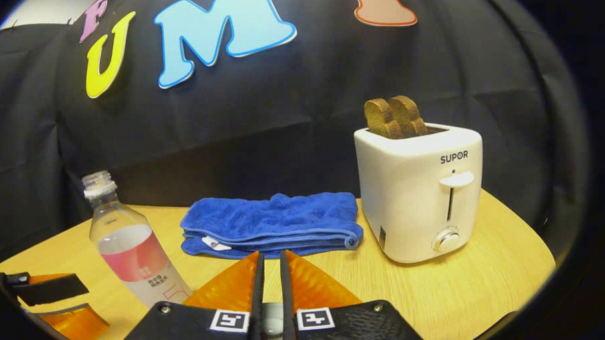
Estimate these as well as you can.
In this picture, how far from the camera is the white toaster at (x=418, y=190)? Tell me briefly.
The camera is 7.1 in from the white toaster at (x=418, y=190).
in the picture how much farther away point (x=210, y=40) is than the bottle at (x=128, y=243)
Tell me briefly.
About 9.5 in.
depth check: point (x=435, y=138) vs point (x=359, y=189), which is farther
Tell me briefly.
Point (x=359, y=189), by depth.
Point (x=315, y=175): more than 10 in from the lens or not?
Yep.
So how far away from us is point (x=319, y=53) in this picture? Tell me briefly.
That's 13.9 in.
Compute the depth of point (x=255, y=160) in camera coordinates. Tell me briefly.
17.1 in from the camera.
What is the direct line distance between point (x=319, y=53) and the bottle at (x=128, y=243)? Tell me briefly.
I get 17.1 in.
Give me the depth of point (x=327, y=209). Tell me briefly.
14.5 in from the camera.
